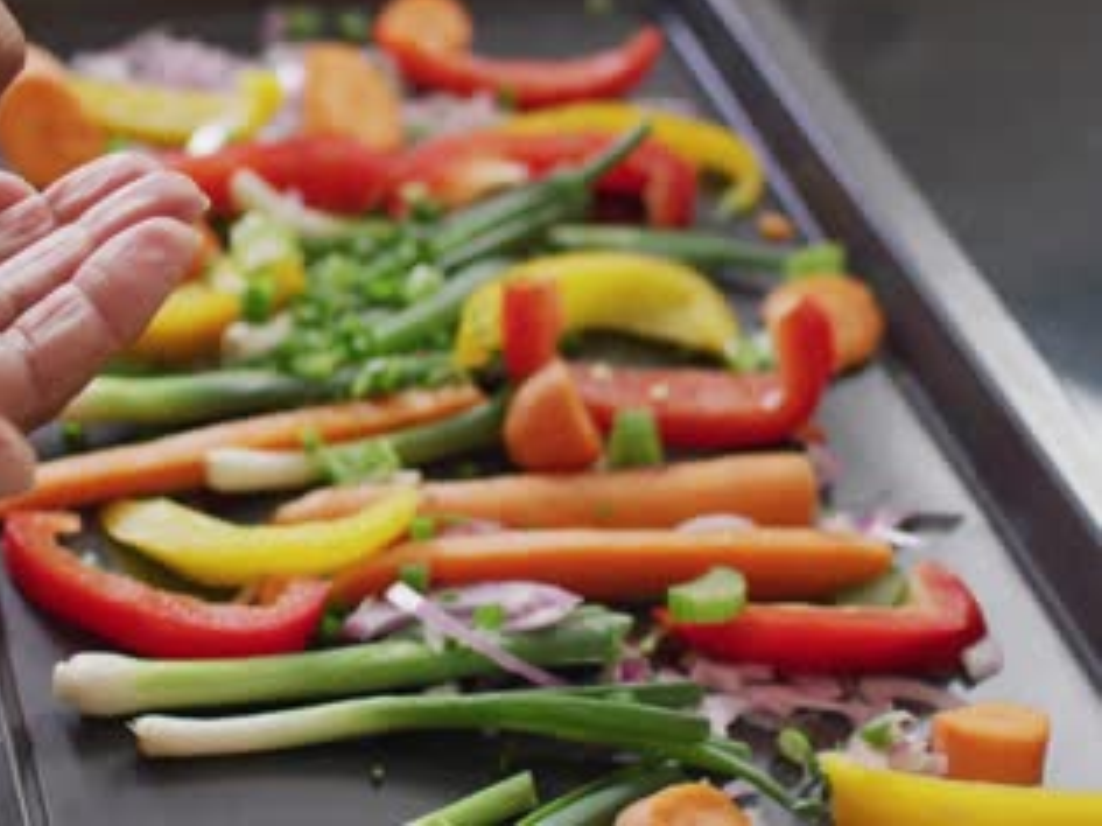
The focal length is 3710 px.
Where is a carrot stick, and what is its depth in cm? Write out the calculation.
Position in the image: (610, 498)
Opposite edges: (274, 519), (813, 491)
Size in pixels = sqrt((813 - 274)**2 + (519 - 491)**2) = 540 px
True size ~ 13.6 cm
Distance from the camera = focal length * true size / size in pixels = 3710 * 13.6 / 540 = 93.4 cm
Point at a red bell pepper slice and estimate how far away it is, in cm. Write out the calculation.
Position in the image: (148, 603)
Opposite edges: (5, 561), (306, 642)
Size in pixels = sqrt((306 - 5)**2 + (642 - 561)**2) = 312 px
True size ~ 7.4 cm
Distance from the camera = focal length * true size / size in pixels = 3710 * 7.4 / 312 = 88.0 cm
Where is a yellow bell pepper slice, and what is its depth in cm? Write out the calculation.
Position in the image: (257, 540)
Opposite edges: (117, 540), (407, 530)
Size in pixels = sqrt((407 - 117)**2 + (540 - 530)**2) = 290 px
True size ~ 7.1 cm
Distance from the camera = focal length * true size / size in pixels = 3710 * 7.1 / 290 = 90.8 cm
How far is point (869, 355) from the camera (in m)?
1.001
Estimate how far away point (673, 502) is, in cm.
93.7
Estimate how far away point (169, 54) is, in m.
1.095
